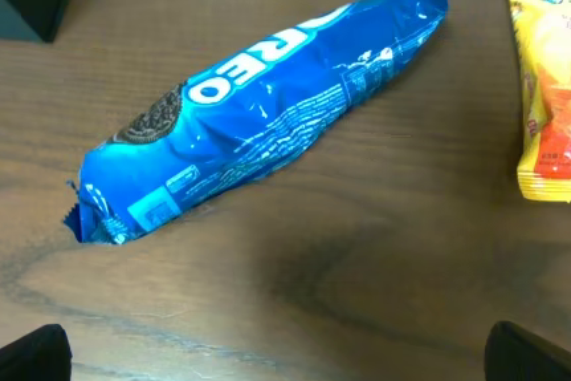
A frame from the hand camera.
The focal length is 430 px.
Input: need width of the blue Oreo pack
Use cm. Leave out the unit.
Output: 5.2
